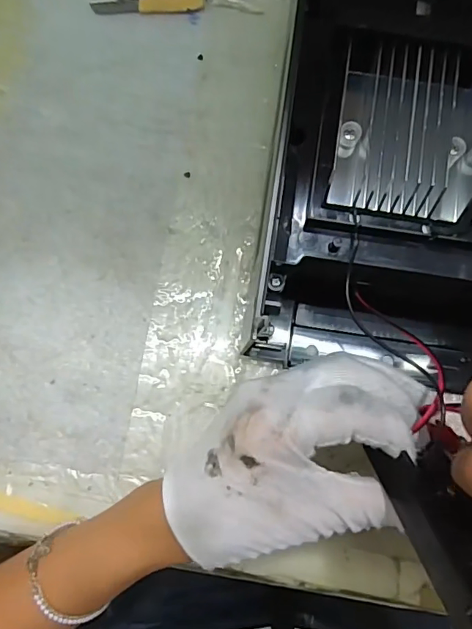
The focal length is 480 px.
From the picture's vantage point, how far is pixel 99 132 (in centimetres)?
34.4

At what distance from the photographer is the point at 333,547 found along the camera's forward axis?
306 millimetres

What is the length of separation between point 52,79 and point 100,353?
0.20 metres

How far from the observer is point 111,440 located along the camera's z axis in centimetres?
30.8

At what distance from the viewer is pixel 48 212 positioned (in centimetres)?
33.5

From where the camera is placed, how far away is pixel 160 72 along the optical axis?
35.0 centimetres

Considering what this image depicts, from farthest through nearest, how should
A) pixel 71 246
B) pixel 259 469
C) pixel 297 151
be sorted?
pixel 71 246
pixel 297 151
pixel 259 469

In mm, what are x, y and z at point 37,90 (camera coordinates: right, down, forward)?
(-144, -162, 349)

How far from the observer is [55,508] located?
30.1cm

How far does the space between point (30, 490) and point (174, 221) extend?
0.20m

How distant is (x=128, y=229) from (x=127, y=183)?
0.03 m

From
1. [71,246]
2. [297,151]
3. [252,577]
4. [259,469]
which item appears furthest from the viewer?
[71,246]

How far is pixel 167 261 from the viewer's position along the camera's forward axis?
0.33 metres

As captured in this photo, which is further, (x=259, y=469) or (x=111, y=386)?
(x=111, y=386)

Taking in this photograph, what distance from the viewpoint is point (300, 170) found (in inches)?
9.28

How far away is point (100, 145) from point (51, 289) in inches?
4.29

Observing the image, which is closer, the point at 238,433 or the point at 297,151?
the point at 238,433

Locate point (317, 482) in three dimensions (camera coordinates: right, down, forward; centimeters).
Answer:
(3.5, 7.1, 20.3)

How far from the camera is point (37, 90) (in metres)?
0.35

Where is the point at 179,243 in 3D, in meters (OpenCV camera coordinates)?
(-0.039, -0.049, 0.332)

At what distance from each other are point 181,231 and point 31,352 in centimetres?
12.9

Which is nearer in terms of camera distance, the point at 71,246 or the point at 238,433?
the point at 238,433

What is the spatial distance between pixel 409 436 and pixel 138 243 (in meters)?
0.22
